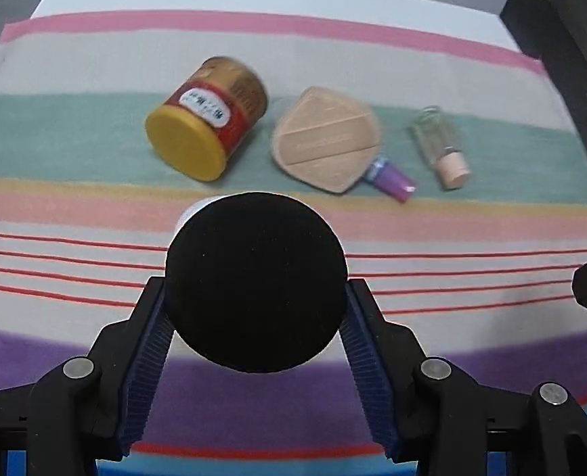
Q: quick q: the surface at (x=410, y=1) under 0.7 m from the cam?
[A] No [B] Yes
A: [B] Yes
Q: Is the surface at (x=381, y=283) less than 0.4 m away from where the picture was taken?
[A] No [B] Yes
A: [B] Yes
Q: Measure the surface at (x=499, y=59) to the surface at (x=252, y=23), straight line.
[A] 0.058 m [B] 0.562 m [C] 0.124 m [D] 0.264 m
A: [D] 0.264 m
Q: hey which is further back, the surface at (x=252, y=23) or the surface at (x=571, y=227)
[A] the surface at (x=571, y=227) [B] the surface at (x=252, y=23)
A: [B] the surface at (x=252, y=23)
